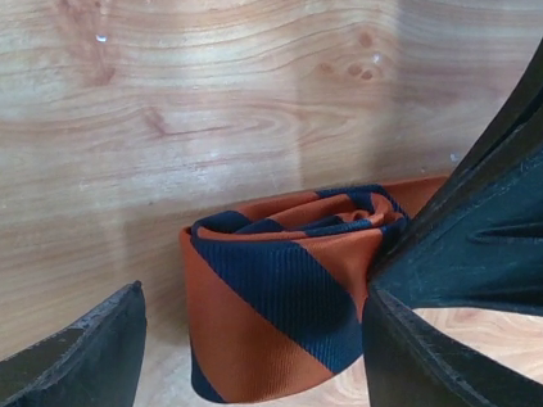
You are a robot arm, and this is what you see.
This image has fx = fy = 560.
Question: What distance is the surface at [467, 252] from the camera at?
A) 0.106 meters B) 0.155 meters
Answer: B

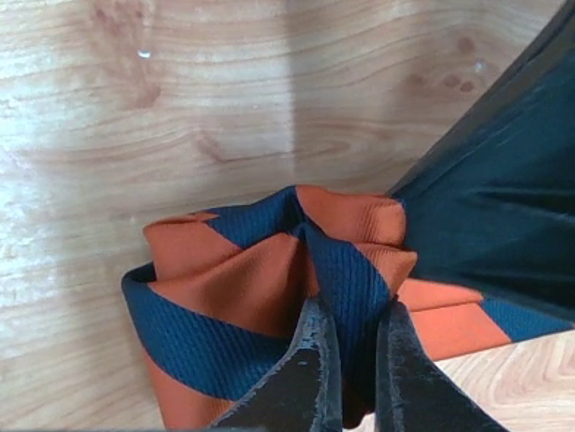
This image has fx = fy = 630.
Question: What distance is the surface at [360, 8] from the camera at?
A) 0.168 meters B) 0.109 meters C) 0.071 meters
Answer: A

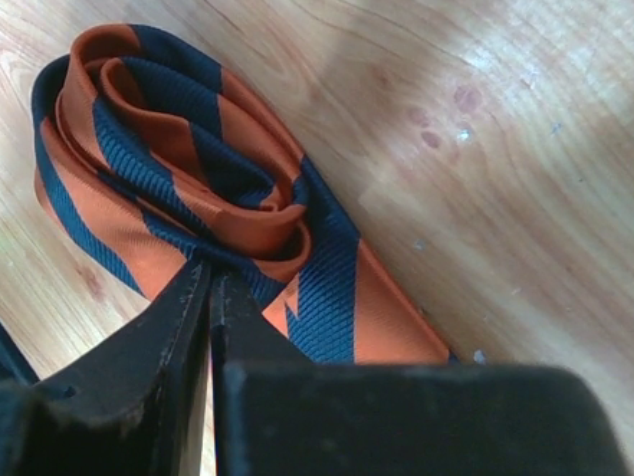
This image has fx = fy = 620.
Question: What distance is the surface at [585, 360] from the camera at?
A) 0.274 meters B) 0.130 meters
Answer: B

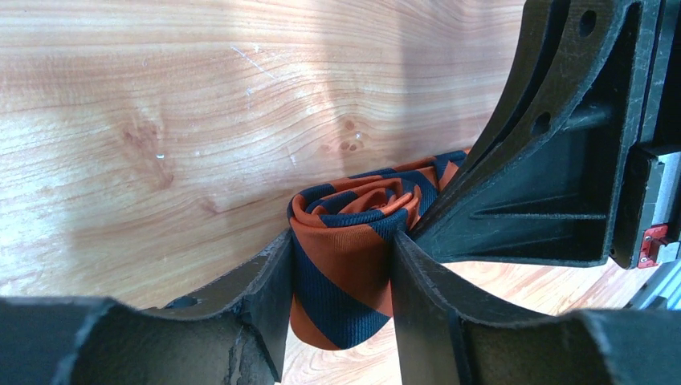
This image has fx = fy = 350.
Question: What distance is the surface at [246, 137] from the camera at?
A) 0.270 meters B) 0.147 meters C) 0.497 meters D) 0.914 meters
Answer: B

